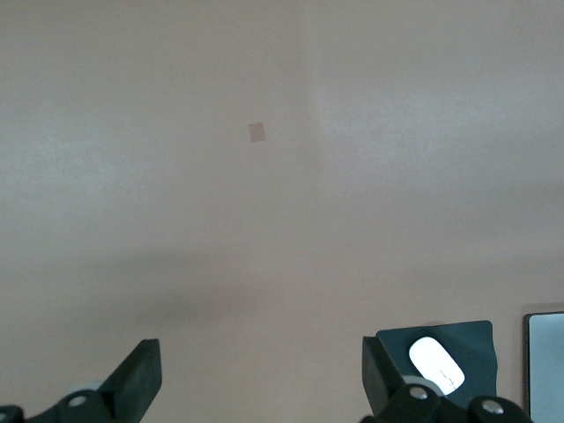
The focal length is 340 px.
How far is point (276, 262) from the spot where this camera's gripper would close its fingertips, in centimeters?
41.6

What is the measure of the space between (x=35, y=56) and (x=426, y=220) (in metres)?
0.694

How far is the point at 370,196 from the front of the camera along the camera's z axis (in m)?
0.573

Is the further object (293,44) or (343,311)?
(343,311)

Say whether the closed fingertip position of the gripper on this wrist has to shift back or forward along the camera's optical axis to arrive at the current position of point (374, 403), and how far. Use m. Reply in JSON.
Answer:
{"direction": "back", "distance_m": 0.036}

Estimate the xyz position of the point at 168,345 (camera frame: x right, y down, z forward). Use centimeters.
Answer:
(-20.2, 22.7, 59.1)

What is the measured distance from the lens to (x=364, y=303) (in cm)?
58.8

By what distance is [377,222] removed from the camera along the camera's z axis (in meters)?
0.577

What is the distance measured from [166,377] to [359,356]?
342mm

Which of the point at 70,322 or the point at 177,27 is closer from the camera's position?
the point at 177,27

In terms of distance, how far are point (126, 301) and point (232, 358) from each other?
20.7cm

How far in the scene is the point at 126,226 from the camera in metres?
0.573

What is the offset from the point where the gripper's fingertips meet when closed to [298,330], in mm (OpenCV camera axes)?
(34, 136, 427)

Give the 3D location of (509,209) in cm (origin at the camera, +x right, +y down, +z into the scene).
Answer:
(38.4, -1.0, 57.7)

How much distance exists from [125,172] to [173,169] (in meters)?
0.080

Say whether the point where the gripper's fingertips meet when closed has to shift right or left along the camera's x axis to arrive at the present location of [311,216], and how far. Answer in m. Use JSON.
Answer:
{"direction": "right", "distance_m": 0.055}

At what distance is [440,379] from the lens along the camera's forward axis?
0.575 m

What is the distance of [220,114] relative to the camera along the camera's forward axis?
55.8 cm

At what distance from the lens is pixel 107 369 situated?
1.946 ft

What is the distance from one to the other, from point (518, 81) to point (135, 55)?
2.065 feet

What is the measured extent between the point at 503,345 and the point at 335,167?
1.420 feet

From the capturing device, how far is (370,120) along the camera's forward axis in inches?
22.13

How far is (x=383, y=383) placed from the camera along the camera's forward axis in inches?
4.50

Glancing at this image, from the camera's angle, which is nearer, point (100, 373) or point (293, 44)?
point (293, 44)

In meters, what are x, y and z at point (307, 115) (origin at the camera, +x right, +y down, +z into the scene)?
(0.037, -0.163, 0.560)
